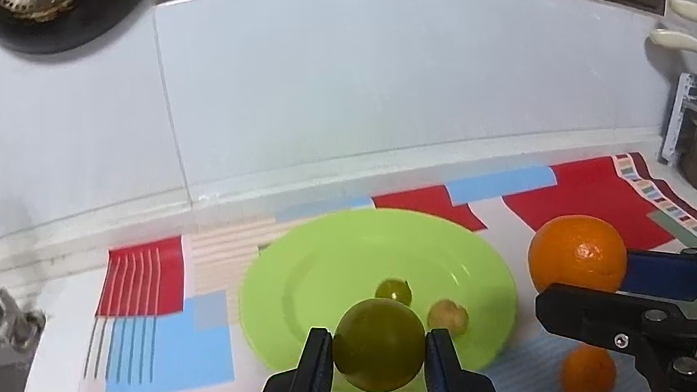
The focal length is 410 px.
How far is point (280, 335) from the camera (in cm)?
28.1
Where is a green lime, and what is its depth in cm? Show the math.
Pixel: (377, 347)
Opposite edges: (333, 345), (424, 345)
Apparent span = 424 - 333 = 91 px
Actual span ≈ 2.7 cm
Distance from the camera = focal length × actual span / apparent span = 410 × 2.7 / 91 = 12.2 cm
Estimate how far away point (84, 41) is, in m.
0.26
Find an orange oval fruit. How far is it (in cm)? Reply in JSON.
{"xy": [574, 249], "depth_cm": 13.1}
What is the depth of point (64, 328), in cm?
29.5
